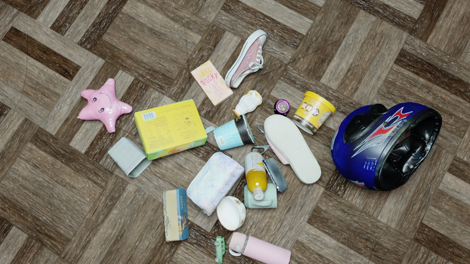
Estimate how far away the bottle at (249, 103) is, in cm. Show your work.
Edge pixels: (235, 115), (259, 93)
Real size ≈ 11.4 cm
Size in the image = √((259 − 235)² + (115 − 93)²) = 33 px
Focal length ≈ 340 px
Depth = focal length × real size / size in the image = 340 × 11.4 / 33 = 117.5 cm
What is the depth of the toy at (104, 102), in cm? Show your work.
Edge pixels: (86, 89), (113, 132)
Real size ≈ 18.3 cm
Size in the image = √((113 − 86)² + (132 − 89)²) = 51 px
Depth = focal length × real size / size in the image = 340 × 18.3 / 51 = 122.0 cm
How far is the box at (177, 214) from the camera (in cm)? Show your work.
Edge pixels: (173, 189), (177, 240)
Real size ≈ 17.2 cm
Size in the image = √((177 − 173)² + (240 − 189)²) = 51 px
Depth = focal length × real size / size in the image = 340 × 17.2 / 51 = 114.7 cm
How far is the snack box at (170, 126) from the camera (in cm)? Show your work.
Edge pixels: (140, 137), (201, 119)
Real size ≈ 21.7 cm
Size in the image = √((201 − 140)² + (137 − 119)²) = 64 px
Depth = focal length × real size / size in the image = 340 × 21.7 / 64 = 115.3 cm
